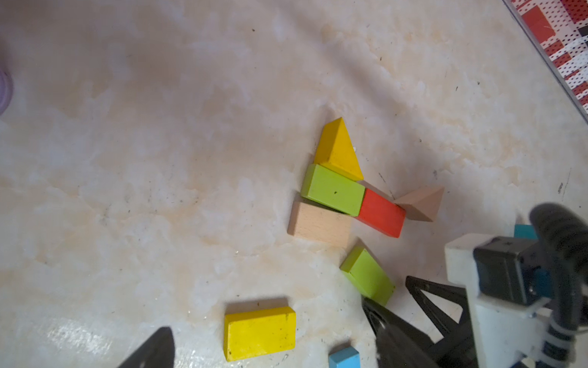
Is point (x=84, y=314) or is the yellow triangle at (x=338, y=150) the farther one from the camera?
The yellow triangle at (x=338, y=150)
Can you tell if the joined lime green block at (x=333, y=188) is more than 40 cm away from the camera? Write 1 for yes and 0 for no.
0
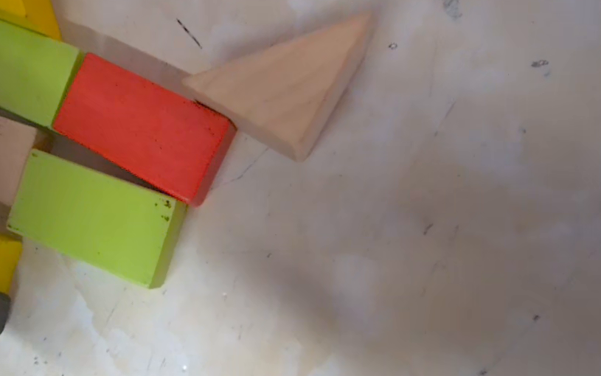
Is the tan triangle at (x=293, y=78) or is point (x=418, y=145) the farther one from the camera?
Point (x=418, y=145)
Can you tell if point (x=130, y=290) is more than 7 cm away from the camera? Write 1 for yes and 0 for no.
1
